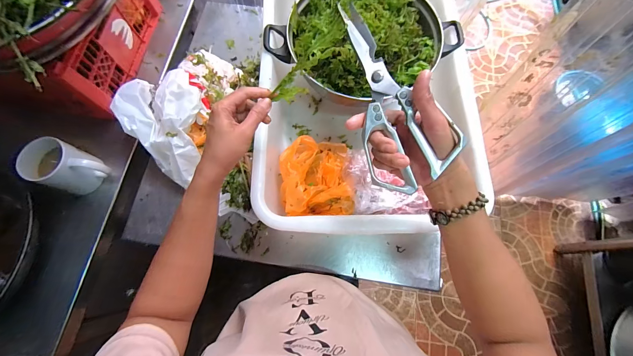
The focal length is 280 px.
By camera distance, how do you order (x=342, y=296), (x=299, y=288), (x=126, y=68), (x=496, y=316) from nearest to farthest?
1. (x=496, y=316)
2. (x=342, y=296)
3. (x=299, y=288)
4. (x=126, y=68)

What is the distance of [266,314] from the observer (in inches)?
14.28

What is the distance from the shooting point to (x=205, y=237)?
1.165ft

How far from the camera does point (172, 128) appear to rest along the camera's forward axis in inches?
19.10

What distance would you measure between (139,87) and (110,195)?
8.45 inches

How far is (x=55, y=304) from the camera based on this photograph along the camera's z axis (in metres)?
0.486

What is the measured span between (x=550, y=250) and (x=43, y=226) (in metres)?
1.752

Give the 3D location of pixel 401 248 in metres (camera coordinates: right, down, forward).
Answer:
(0.159, 0.132, 0.518)

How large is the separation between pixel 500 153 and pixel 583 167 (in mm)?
557

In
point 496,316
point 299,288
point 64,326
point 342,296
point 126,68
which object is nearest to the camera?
point 496,316

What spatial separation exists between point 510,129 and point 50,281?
0.950 m

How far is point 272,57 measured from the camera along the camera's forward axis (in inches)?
19.39

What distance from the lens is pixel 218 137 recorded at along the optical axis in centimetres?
33.0

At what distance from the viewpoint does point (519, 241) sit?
51.40 inches

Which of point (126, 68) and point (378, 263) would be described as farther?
point (126, 68)

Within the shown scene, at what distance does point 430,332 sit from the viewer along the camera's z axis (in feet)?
3.877

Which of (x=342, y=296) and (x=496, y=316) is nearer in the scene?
(x=496, y=316)

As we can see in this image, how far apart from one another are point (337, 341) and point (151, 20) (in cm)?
77.5

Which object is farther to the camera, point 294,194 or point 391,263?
point 391,263

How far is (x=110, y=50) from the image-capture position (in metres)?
0.559

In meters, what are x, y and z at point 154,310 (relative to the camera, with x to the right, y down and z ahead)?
(-0.186, 0.153, 0.319)

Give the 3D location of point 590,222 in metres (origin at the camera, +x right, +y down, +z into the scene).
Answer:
(1.325, 0.217, 1.338)

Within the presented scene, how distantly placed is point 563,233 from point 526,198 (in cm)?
21.6
